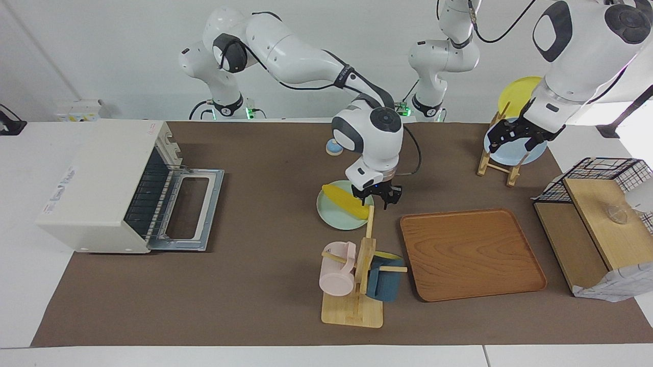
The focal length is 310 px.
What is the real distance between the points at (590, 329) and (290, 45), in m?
1.05
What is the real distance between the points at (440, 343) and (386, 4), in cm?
143.4
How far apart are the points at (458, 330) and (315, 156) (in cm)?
69.8
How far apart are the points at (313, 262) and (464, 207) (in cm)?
52.3
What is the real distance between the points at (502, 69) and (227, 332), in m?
1.93
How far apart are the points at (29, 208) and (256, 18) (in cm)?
93.3
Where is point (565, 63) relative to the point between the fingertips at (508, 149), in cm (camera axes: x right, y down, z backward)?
-4.1, -12.0, 23.7
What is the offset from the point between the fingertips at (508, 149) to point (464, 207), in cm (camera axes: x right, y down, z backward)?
0.0, 16.2, -24.9
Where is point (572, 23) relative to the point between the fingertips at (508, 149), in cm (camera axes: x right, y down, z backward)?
-3.7, -18.4, 24.7
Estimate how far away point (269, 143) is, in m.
1.17
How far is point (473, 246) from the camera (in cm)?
94.1
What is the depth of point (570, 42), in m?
0.53
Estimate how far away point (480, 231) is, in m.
0.97
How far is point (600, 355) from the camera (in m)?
0.79
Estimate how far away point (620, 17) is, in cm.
46.6
